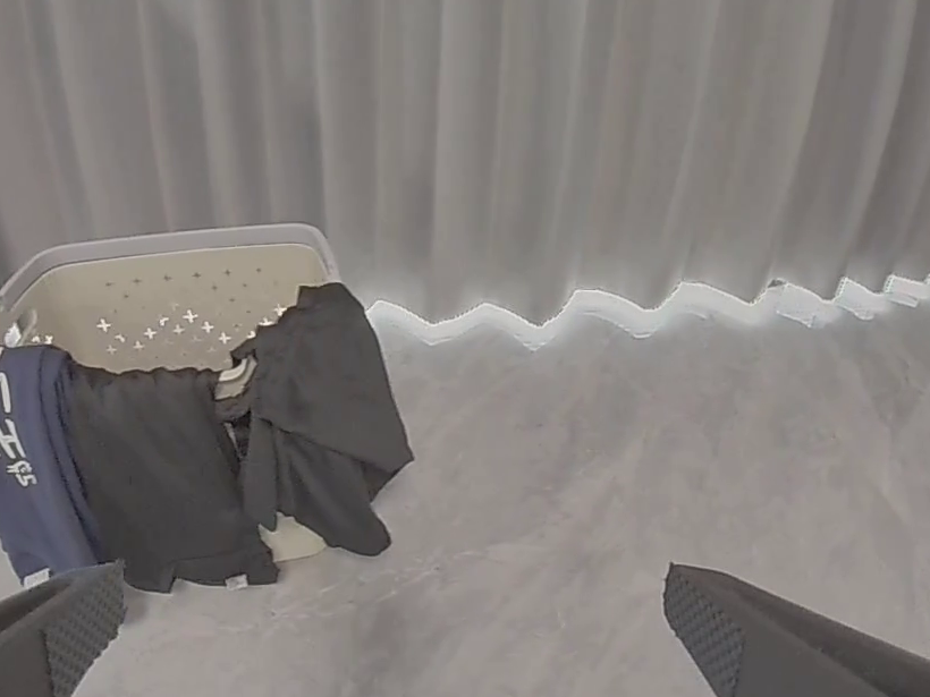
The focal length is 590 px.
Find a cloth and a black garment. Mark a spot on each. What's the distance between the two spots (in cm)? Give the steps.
Cloth: pixel (3, 394), depth ~ 47.4 cm
Black garment: pixel (328, 442), depth ~ 51.4 cm
Gap in the image plane ~ 29.8 cm
Depth gap = 51.4 - 47.4 = 4.0 cm
Straight-line distance = sqrt(gap in the image plane**2 + depth gap**2) = sqrt(29.8**2 + 4.0**2) = 30.1 cm
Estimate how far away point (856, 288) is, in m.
1.172
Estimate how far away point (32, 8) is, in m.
0.866
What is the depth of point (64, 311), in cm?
71.3
